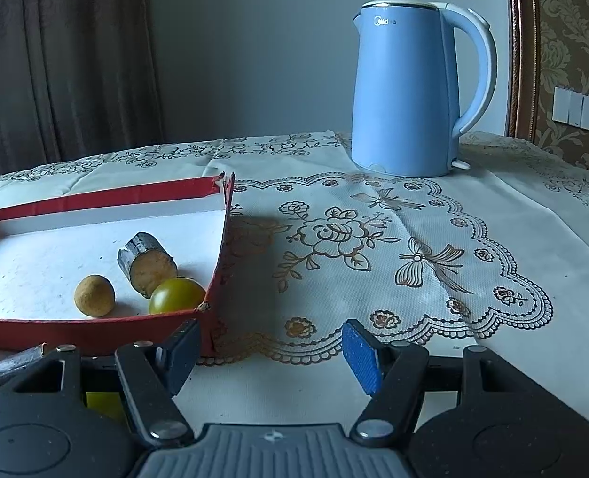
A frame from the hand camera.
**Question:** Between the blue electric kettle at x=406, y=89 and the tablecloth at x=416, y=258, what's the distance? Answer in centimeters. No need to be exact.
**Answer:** 24 centimeters

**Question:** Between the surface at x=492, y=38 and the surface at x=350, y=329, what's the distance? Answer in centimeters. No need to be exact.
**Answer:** 40 centimeters

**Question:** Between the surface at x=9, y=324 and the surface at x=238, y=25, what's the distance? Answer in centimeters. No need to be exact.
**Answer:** 118 centimeters

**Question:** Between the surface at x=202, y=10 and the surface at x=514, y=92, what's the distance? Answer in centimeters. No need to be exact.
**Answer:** 103 centimeters

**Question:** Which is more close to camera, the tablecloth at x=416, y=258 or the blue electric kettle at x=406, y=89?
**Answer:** the tablecloth

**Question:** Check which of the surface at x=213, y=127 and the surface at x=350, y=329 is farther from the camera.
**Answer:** the surface at x=213, y=127

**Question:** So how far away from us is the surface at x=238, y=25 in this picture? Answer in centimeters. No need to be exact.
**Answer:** 103 centimeters

